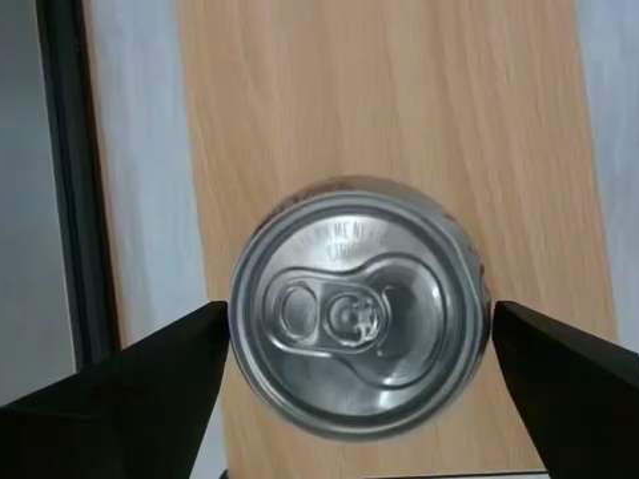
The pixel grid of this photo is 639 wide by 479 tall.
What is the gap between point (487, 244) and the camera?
0.675 feet

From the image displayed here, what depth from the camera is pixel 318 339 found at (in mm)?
91

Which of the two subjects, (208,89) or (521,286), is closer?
(521,286)

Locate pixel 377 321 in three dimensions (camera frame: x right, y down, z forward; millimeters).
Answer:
(12, 17, 90)

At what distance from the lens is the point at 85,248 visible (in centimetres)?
26.9

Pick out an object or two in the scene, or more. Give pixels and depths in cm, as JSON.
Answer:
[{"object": "soda can", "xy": [357, 309], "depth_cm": 9.0}]

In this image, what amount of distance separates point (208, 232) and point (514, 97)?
0.541ft

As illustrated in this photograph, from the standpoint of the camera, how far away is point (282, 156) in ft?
0.73

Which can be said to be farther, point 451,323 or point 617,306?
point 617,306

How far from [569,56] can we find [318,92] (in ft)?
0.38

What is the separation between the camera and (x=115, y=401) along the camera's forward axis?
59 millimetres

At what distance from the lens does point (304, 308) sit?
0.301ft

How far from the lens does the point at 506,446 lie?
0.671 feet

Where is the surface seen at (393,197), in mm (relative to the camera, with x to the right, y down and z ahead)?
(16, -9, 92)

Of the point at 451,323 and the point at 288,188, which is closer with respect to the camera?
the point at 451,323

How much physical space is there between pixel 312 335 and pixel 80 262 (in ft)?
0.76

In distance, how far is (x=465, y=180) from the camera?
8.10 inches

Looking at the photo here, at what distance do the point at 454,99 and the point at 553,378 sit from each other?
155 mm
